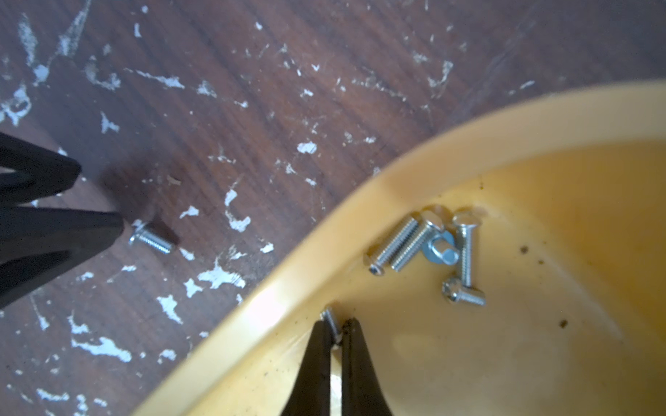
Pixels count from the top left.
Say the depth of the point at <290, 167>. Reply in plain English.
The distance between the lens and the point at <290, 167> is 0.097 m.
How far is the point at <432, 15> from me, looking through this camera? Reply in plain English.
From the look of it, the point at <432, 15> is 0.085 m from the camera.
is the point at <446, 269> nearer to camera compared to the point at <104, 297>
yes
